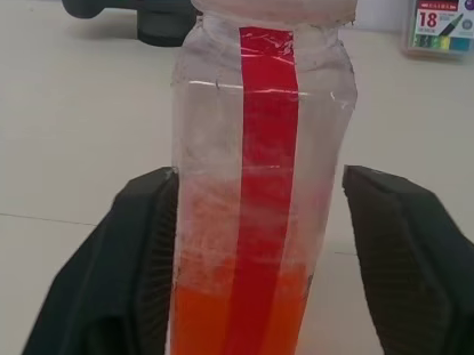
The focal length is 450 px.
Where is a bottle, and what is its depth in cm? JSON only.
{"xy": [266, 91], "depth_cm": 8.9}
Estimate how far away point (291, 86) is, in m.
0.089
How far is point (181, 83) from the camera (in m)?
0.094
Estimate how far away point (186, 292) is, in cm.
11.9
